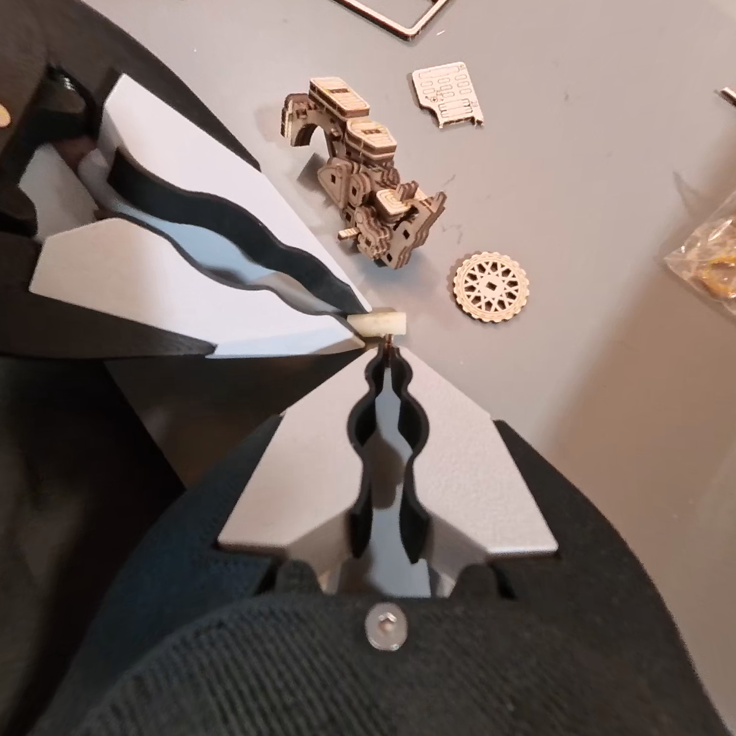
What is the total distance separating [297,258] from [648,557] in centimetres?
17.4

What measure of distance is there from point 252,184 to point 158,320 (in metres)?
0.055

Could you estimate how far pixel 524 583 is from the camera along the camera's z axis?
5.6 cm

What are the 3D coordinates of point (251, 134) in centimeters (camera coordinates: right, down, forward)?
(-5.9, -11.9, 19.0)

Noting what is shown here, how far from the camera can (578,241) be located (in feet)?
0.535

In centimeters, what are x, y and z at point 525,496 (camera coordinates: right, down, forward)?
(3.2, 2.6, 7.1)

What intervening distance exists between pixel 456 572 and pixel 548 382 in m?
0.106

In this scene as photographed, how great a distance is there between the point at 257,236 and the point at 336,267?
30 mm

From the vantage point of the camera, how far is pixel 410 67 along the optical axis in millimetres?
193

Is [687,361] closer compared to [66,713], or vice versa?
[66,713]

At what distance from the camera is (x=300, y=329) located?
0.412ft

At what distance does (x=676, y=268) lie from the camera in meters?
0.155

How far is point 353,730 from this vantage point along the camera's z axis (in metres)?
0.040

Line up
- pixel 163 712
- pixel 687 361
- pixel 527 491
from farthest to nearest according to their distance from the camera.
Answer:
pixel 687 361 > pixel 527 491 > pixel 163 712

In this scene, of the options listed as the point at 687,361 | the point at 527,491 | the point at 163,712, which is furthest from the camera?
the point at 687,361

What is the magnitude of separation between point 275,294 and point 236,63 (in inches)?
6.49

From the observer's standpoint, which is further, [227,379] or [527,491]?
[227,379]

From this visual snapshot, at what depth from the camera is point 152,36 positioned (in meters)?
0.209

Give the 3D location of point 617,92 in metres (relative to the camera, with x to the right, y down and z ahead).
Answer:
(0.128, -0.141, 0.180)

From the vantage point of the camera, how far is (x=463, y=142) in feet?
0.591

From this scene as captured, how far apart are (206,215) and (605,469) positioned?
0.174m

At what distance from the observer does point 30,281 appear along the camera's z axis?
0.084 metres
